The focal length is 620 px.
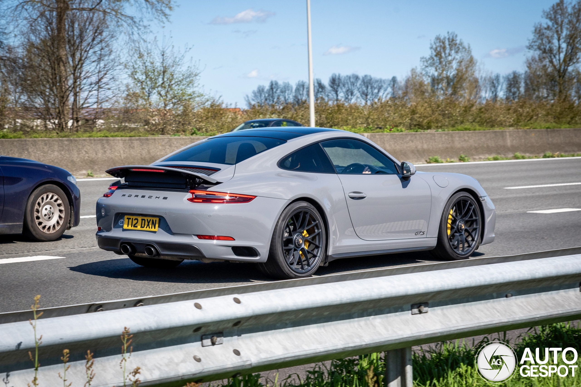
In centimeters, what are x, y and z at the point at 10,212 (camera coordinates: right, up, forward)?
(-350, -24, 780)

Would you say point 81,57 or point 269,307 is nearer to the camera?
point 269,307

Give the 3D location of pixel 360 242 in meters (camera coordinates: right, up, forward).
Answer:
(0.68, -0.47, 6.04)

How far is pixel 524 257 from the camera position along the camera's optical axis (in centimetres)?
341

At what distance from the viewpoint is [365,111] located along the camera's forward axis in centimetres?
2661

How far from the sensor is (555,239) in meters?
8.32

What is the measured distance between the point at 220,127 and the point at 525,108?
1520 centimetres

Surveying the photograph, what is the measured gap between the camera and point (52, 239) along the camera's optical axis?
837cm

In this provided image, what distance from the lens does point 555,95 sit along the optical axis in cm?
5450

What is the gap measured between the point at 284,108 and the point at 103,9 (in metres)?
8.34

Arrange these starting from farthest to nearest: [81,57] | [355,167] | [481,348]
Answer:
[81,57] > [355,167] > [481,348]

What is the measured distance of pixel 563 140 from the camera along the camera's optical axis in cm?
2697

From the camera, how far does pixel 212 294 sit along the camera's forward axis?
269 cm

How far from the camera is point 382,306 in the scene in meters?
2.77

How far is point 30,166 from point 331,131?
4154 mm

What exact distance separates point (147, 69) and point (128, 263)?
1658cm

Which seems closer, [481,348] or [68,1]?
[481,348]

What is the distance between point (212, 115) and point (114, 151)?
20.5 feet

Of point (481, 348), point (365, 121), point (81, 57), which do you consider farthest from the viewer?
point (365, 121)

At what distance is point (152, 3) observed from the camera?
2572cm

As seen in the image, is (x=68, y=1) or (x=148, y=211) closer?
(x=148, y=211)

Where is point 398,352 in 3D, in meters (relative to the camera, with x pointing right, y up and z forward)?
(0.51, -0.75, 2.93)

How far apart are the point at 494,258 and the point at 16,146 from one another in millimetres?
15852
